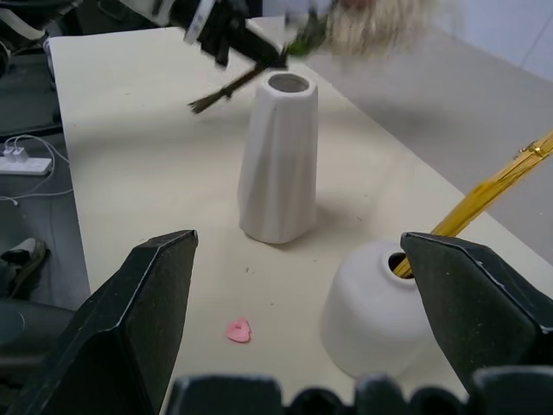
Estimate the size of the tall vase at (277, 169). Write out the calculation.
True size ≈ 14.4 cm
Endpoints: (275, 243), (281, 73)
Apparent size = √((281 − 275)² + (243 − 73)²) = 170 px
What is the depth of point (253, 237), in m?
0.31
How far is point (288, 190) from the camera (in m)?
0.28
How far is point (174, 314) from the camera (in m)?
0.08
